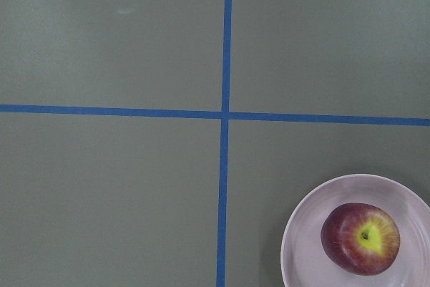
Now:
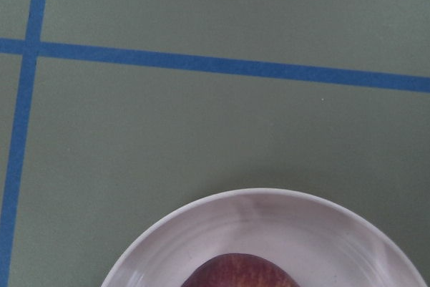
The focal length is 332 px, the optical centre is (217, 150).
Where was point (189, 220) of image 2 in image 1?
[319, 193]
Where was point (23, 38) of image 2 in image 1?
[220, 110]
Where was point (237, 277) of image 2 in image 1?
[357, 208]
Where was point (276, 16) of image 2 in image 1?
[344, 94]
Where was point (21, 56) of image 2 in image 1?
[220, 119]
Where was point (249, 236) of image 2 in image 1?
[345, 200]
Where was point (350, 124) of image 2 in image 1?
[385, 144]
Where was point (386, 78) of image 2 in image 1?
[400, 121]
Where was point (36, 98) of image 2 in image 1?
[230, 140]
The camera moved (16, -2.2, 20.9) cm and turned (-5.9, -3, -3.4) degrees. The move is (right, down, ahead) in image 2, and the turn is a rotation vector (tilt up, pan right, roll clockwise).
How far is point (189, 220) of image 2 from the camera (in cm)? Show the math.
Same point in image 1: (319, 193)
Lens distortion: small
Corrected for the turn = (319, 193) rotated by (5.9, 3, 3.4) degrees = (336, 166)
Disparity in x = 336 - 189 = 147 px
Pixels from centre = 336 - 217 = 119 px
Depth = (focal length × move right - pixels from centre × move ahead) / disparity = (332 × 16 - 119 × 20.9) / 147 = (5312 - 2487.1) / 147 = 2824.9 / 147 = 19.2 cm
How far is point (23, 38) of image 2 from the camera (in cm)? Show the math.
Same point in image 1: (220, 110)
Lens distortion: small
Corrected for the turn = (220, 110) rotated by (5.9, 3, 3.4) degrees = (241, 75)
Disparity in x = 241 - 23 = 218 px
Pixels from centre = 241 - 217 = 24 px
Depth = (focal length × move right - pixels from centre × move ahead) / disparity = (332 × 16 - 24 × 20.9) / 218 = (5312 - 501.6) / 218 = 4810.4 / 218 = 22.1 cm
